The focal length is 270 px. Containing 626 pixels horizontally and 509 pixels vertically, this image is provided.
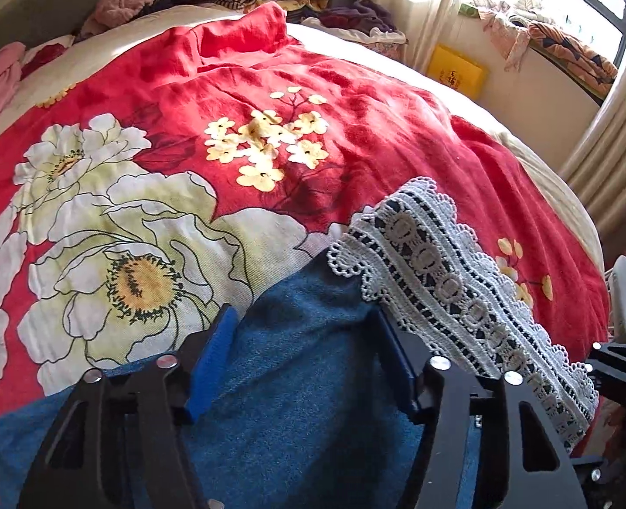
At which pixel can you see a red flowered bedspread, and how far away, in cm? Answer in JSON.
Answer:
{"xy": [368, 133], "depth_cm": 17.6}

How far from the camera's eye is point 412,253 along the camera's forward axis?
0.11 metres

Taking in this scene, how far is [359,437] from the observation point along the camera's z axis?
0.08 m

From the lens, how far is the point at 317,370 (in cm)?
9.8

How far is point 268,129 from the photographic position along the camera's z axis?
0.19m

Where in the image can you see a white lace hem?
(455, 273)

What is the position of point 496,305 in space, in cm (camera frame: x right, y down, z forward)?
(8.8, 2.5, 10.6)

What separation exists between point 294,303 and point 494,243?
0.14 meters

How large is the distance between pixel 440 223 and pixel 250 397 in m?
0.11

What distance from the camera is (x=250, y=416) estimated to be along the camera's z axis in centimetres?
8.7

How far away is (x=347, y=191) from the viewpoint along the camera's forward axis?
0.15 m

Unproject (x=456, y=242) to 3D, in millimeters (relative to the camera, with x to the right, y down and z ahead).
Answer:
(67, -5, 112)

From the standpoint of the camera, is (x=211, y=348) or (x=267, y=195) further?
(x=267, y=195)

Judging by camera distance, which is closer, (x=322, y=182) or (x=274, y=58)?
(x=322, y=182)

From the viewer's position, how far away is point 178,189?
0.15m

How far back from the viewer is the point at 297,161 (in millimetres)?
168

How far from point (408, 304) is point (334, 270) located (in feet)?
0.12

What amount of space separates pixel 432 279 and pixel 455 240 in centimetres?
2.3

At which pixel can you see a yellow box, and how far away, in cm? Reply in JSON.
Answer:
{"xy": [455, 71], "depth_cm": 98.4}

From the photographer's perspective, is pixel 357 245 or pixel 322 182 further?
pixel 322 182
